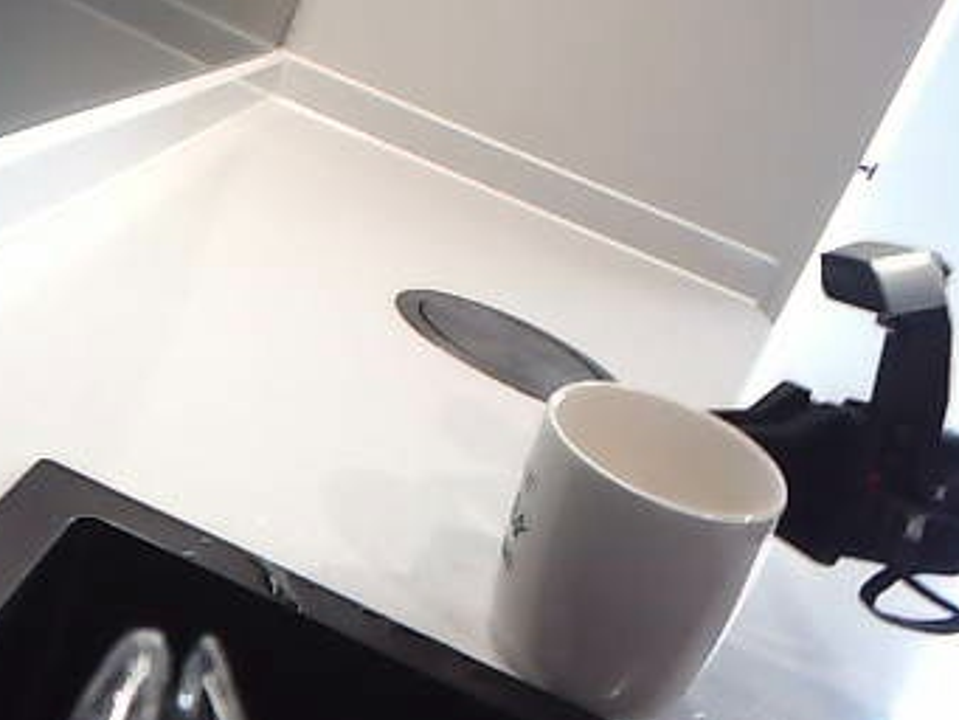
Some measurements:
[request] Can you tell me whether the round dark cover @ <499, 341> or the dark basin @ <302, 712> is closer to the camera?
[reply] The dark basin is closest.
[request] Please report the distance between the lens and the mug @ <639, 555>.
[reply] I'd estimate 44.3 centimeters.
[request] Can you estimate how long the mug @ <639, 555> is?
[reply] About 12.3 centimeters.
